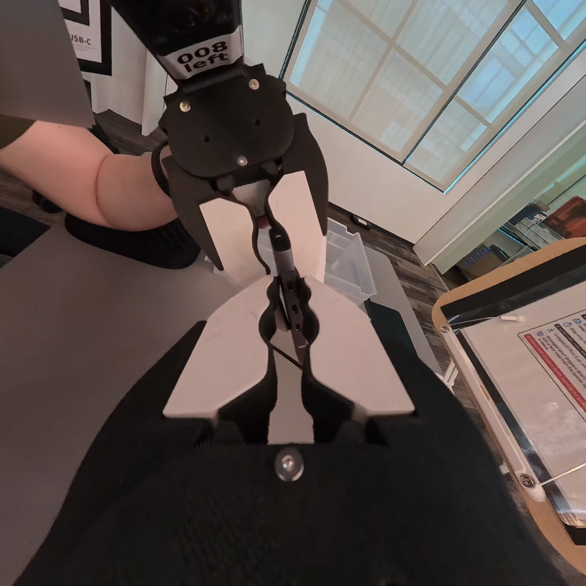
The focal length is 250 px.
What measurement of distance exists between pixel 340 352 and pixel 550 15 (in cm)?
370.8

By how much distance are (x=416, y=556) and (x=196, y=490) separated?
39 millimetres

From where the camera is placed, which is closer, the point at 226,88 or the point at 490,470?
the point at 490,470

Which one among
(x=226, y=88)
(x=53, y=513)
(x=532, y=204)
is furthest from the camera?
(x=532, y=204)

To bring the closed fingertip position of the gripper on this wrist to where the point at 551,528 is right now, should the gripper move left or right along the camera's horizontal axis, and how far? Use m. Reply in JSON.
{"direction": "right", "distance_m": 0.252}

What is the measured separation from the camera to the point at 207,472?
0.05 meters

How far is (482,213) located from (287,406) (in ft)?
11.03

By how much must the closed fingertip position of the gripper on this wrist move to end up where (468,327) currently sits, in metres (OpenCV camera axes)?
(0.271, 0.059, 0.231)

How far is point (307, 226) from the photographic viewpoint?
0.15m

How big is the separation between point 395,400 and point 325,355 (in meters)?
0.02

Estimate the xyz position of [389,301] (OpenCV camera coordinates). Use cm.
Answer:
(25.7, 2.3, 65.2)

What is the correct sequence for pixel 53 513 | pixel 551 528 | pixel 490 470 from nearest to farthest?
pixel 490 470
pixel 53 513
pixel 551 528

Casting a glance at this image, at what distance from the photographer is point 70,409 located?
235 millimetres

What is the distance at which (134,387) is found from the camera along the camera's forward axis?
70mm

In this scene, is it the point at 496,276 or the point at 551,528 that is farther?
the point at 496,276

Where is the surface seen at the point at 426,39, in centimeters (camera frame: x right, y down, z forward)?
(115.2, -218.5, 211.7)

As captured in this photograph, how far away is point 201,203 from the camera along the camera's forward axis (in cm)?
14.5

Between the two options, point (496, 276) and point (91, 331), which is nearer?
point (91, 331)

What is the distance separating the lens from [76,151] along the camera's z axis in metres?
0.30

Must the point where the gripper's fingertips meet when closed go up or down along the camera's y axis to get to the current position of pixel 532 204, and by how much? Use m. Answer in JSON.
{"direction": "up", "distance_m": 0.984}

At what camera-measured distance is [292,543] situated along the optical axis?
0.04 m

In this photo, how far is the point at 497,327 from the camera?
0.35 metres

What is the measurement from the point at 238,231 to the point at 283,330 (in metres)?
0.07

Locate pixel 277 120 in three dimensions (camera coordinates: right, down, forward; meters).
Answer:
(-0.009, -0.098, 0.139)

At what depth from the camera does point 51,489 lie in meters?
0.20

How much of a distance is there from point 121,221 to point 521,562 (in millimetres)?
439

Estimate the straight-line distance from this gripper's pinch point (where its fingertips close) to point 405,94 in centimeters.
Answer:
312.5
